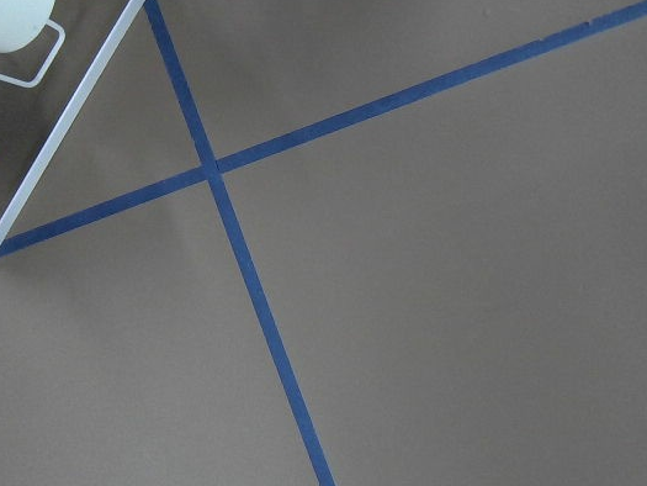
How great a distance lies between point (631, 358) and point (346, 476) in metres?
0.209

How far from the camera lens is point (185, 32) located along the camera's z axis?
38.8 centimetres

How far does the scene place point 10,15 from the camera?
289mm

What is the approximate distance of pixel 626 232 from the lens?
376mm

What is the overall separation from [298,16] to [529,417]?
311mm

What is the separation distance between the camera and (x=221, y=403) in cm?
39.6

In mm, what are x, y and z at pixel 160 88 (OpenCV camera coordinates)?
(-110, -104, 391)

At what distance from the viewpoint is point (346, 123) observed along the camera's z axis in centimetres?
38.4

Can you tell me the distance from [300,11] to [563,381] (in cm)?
30.5

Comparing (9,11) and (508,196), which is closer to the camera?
(9,11)

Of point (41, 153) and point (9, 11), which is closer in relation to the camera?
point (9, 11)

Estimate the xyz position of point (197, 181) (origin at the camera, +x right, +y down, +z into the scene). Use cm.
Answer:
(-8.5, -4.1, 39.2)

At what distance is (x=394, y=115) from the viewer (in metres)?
0.382

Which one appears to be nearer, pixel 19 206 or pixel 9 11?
pixel 9 11

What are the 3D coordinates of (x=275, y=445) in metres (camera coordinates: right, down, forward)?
(-0.033, 0.139, 0.395)

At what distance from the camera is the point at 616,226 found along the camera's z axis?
0.376 meters

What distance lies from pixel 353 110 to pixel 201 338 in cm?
18.6

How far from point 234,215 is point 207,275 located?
4.5cm

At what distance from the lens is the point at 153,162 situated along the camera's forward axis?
39.3cm

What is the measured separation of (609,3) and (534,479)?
12.69 inches

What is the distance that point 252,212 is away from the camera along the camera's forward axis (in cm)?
39.1
